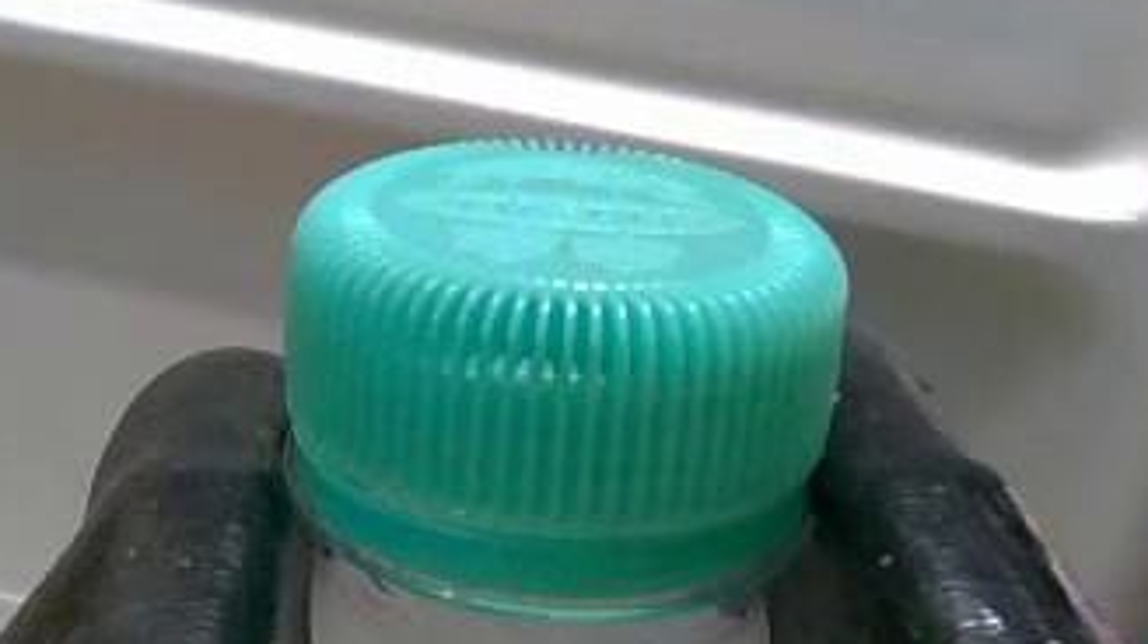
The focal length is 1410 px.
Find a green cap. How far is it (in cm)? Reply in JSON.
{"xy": [561, 355], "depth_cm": 6.7}
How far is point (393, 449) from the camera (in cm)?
7.1
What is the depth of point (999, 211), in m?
0.248
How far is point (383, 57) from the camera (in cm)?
27.2
